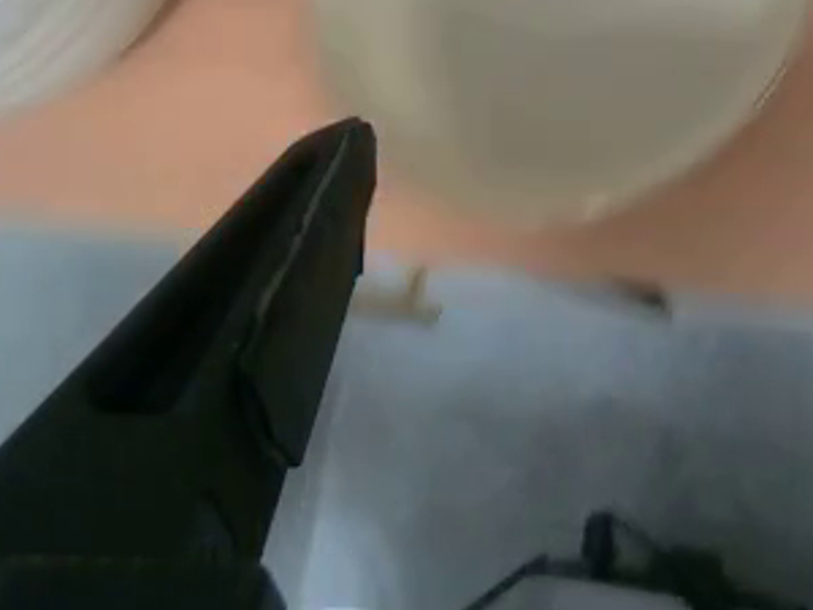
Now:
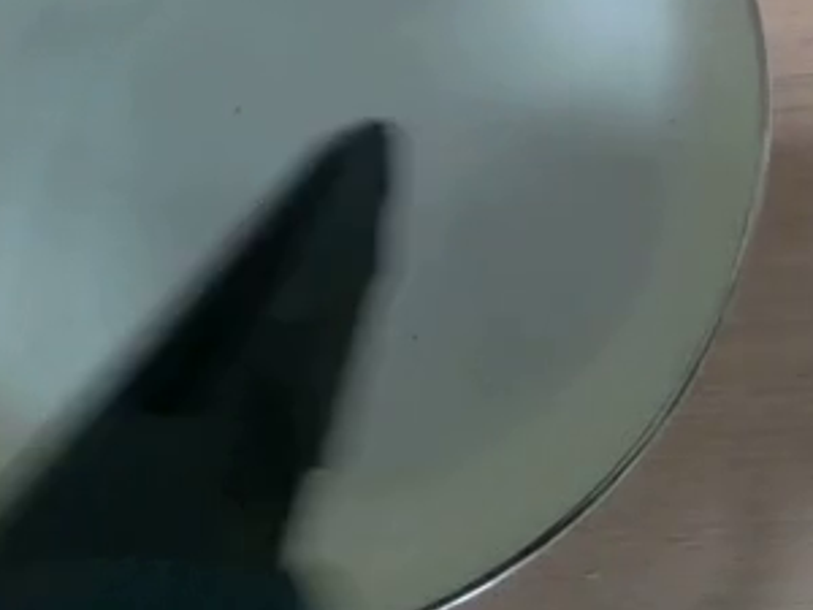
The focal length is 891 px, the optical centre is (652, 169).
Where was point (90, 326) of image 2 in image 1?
[430, 83]
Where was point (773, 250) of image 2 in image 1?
out of view
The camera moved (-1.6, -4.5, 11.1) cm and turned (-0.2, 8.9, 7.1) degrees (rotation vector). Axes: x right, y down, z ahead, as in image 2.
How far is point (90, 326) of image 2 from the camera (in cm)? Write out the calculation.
Match in image 1: (430, 83)
Lens distortion: small
Corrected for the turn = (430, 83) rotated by (0.2, -8.9, -7.1) degrees = (266, 114)
Parallax in y = 114 - 326 = -212 px
Pixels from centre = 114 - 169 = -55 px
Depth = (focal length * move down - pixels from centre * move ahead) / parallax = (891 * (-4.5) - (-55) * 11.1) / (-212) = (-4009.5 - (-610.5)) / (-212) = -3399 / (-212) = 16.0 cm
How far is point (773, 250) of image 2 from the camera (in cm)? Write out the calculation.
Match in image 1: out of view, so can't triangulate
Depth: about 15.6 cm
